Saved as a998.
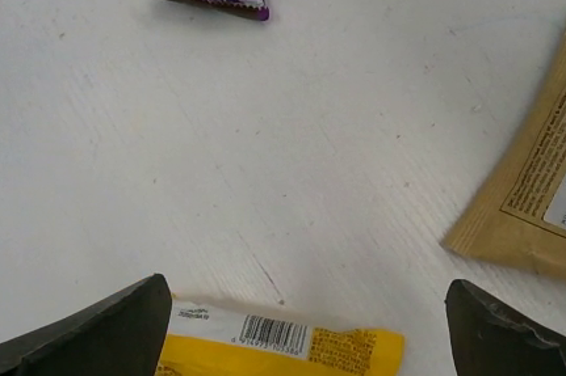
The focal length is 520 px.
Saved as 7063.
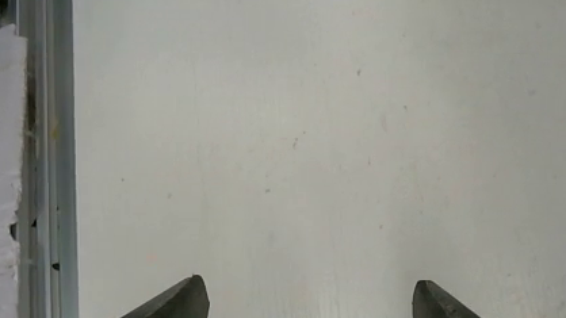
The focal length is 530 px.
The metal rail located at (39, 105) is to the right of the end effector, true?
nope
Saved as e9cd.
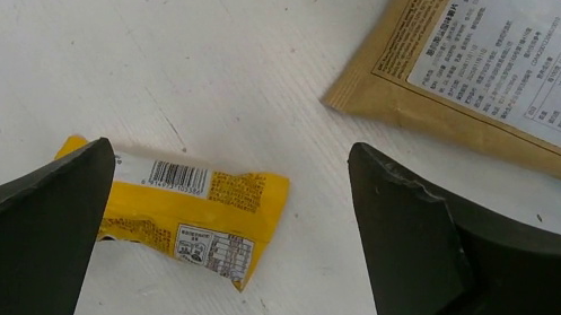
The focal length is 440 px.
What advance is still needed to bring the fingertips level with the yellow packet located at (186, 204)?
18 mm.
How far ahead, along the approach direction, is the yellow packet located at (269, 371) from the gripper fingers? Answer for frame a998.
That'd be 11 mm.
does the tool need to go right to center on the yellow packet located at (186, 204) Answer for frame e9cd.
nope
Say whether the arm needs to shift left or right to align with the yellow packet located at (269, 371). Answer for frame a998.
Should be left.
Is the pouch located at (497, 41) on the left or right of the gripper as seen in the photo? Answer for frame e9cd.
Easy: right.
